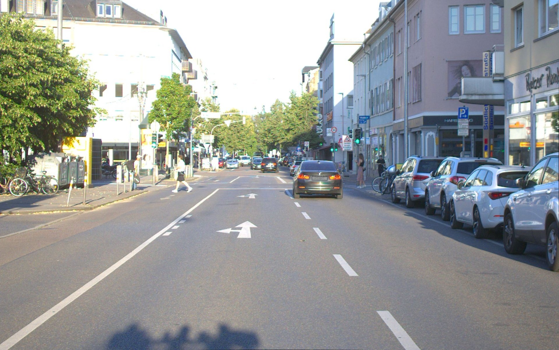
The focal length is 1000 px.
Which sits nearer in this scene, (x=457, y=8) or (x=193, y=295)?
(x=193, y=295)

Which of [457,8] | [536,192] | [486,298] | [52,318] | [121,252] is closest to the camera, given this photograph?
[52,318]

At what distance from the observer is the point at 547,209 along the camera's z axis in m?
14.4

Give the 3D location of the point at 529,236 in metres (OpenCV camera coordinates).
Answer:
(3.96, 1.02, 15.70)

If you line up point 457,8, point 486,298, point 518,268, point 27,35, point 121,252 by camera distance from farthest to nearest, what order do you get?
point 457,8, point 27,35, point 121,252, point 518,268, point 486,298

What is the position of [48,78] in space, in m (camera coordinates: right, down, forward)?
(-9.16, -3.68, 39.90)

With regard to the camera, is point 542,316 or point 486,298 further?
point 486,298

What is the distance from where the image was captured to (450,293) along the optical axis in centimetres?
1132

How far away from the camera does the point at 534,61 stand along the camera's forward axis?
1339 inches

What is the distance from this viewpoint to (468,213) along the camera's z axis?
852 inches

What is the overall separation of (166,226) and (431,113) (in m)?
35.7

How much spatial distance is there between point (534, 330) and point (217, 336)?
285 cm

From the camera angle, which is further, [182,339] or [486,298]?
[486,298]

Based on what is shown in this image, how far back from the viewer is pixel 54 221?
25883 millimetres

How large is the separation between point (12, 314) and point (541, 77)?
2636 centimetres

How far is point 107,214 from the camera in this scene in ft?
92.8

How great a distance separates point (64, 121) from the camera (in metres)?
42.4

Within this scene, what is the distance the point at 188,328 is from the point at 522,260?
7.91 metres

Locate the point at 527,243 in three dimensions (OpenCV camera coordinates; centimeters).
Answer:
(402, 115, 1606)

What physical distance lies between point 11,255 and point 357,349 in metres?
9.59

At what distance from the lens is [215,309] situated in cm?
1000

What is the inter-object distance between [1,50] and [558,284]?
2977 centimetres

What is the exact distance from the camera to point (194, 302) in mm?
10459
